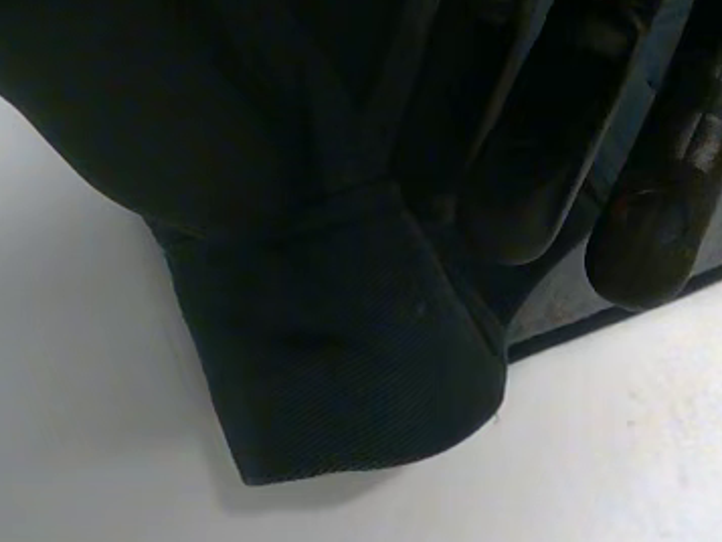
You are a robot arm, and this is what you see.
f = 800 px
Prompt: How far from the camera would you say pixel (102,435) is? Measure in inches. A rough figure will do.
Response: It's roughly 5in from the lens.

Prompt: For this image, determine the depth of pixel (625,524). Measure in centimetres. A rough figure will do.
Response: 16cm or so.

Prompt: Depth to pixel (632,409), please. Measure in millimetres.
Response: Looks like 173mm.

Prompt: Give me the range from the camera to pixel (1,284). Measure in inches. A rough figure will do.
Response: Around 5in.

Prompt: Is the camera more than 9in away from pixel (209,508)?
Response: No

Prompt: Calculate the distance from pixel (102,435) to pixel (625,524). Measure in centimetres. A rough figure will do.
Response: That's roughly 10cm.

